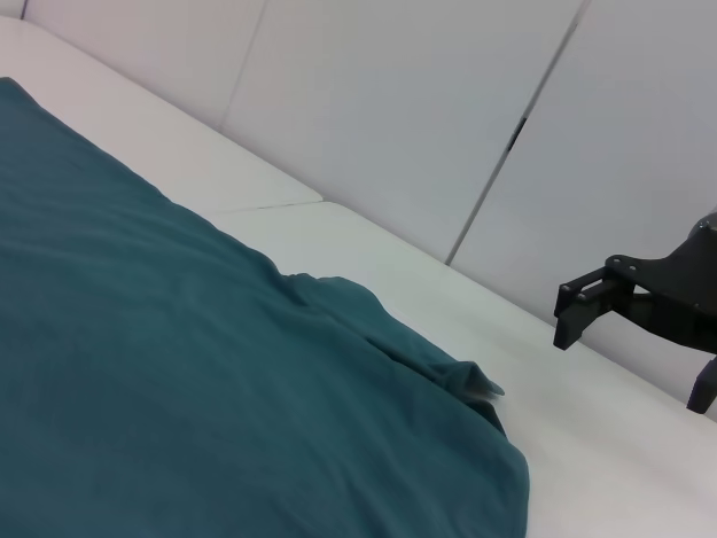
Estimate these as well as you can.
Q: Tell me which of pixel (174, 147) and pixel (411, 389) is more distant from the lens.
A: pixel (174, 147)
Q: closer to camera: pixel (247, 488) or pixel (679, 211)?
A: pixel (247, 488)
Q: Need depth of pixel (398, 397) from the camera. (Unit: mm)
A: 461
Q: Distance of pixel (138, 320) from the lens, in mm?
A: 415
